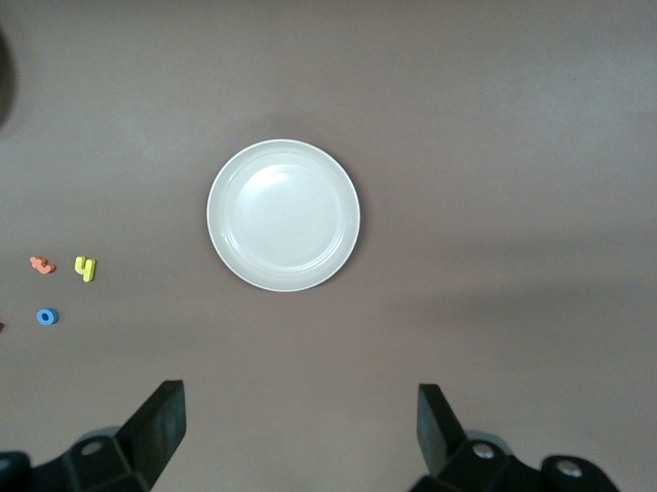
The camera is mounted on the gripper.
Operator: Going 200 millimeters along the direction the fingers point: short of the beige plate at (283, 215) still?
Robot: yep
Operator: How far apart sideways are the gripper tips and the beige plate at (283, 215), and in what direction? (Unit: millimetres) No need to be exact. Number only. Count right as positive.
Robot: -49
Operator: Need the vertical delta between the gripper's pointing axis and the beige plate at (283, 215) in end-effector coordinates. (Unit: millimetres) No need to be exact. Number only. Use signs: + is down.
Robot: -59
